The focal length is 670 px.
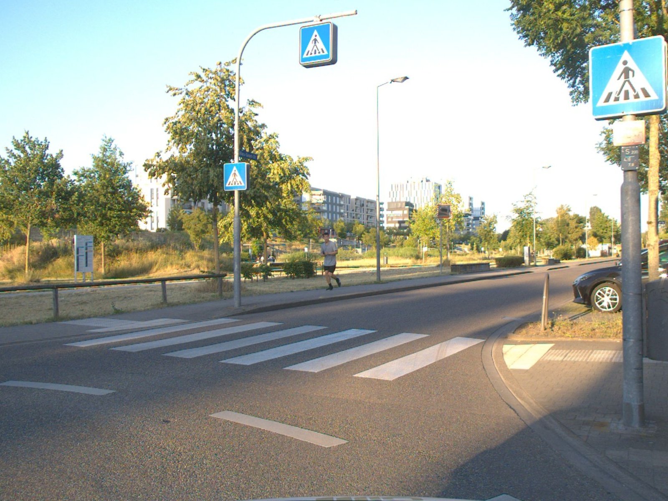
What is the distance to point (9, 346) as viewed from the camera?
1051 centimetres

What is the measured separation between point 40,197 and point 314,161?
13.5 metres

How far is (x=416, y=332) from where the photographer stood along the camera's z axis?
12.1 m

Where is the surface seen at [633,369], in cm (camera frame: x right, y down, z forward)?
(359, 136, 809)

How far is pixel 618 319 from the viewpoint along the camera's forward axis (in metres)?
13.8

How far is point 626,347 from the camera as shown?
9.86 metres

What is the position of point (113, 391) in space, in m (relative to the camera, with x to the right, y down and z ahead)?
(-2.36, 1.44, 7.23)

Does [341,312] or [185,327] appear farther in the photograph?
[341,312]

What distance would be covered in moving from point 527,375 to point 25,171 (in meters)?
29.0

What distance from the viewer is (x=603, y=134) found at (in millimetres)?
25094

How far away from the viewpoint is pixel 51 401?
22.0 feet

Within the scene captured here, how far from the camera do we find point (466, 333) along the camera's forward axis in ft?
39.4

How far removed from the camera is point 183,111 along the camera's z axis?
20.0 m

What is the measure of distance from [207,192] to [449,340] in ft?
34.0

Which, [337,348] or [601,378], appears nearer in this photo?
[601,378]

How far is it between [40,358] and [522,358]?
6609mm

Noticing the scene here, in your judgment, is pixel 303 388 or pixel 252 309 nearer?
pixel 303 388

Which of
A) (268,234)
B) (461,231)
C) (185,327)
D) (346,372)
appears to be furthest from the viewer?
(461,231)

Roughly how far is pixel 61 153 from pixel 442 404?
29.1 metres

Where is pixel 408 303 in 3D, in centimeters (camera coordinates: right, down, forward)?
(196, 134, 1790)

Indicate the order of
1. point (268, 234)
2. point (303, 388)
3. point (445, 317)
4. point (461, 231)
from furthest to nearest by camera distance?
point (461, 231) → point (268, 234) → point (445, 317) → point (303, 388)

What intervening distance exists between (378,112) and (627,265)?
12615 millimetres

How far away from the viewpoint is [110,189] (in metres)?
39.2
